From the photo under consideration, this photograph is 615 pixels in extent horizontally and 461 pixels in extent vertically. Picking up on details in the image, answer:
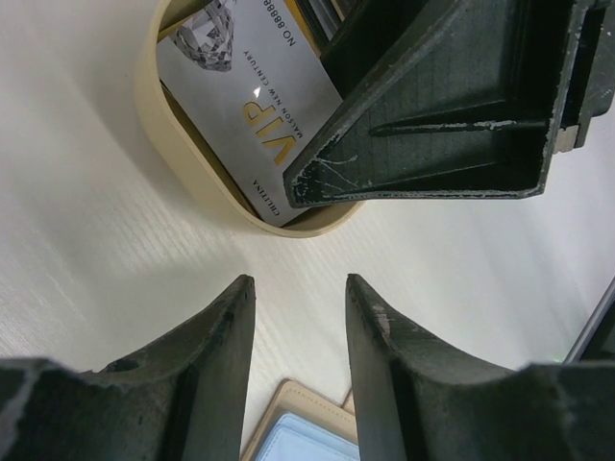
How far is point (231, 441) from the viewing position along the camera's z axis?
0.096 meters

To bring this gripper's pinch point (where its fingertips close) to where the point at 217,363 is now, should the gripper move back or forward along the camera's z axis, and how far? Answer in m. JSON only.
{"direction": "back", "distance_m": 0.068}

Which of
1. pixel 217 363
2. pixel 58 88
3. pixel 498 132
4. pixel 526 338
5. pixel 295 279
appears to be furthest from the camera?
pixel 526 338

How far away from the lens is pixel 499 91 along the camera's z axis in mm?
122

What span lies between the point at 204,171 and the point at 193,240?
4.7 centimetres

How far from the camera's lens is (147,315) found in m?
0.166

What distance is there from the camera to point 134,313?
16.3cm

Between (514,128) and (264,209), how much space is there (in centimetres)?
9.2

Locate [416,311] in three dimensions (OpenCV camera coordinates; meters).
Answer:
(0.064, 0.048, 0.246)

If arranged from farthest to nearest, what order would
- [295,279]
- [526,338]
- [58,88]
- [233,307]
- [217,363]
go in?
[526,338] → [295,279] → [58,88] → [233,307] → [217,363]

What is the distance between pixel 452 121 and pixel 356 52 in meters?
0.061

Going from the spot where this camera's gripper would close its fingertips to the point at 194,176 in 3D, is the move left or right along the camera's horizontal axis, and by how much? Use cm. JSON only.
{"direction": "left", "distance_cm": 3.8}

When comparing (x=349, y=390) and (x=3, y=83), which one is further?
(x=349, y=390)

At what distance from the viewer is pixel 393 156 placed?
0.431 ft

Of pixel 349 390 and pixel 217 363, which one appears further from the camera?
pixel 349 390

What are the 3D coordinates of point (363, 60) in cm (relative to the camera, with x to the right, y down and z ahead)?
(2.2, -6.8, 16.6)

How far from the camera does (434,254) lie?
25.4 centimetres

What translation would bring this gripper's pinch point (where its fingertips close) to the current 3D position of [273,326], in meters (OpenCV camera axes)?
(-0.013, 0.026, 0.046)

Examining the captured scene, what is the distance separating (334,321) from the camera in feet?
0.703

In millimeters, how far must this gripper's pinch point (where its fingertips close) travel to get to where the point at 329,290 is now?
66

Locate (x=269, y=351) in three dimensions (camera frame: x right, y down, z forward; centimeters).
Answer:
(-1.8, 5.7, 19.5)

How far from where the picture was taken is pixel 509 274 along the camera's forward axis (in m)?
0.295

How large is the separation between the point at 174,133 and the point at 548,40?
0.361 ft

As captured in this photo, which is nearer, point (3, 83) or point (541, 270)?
point (3, 83)

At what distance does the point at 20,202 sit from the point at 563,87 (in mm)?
173

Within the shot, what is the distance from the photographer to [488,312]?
0.281 m

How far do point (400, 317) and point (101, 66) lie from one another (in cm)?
14.3
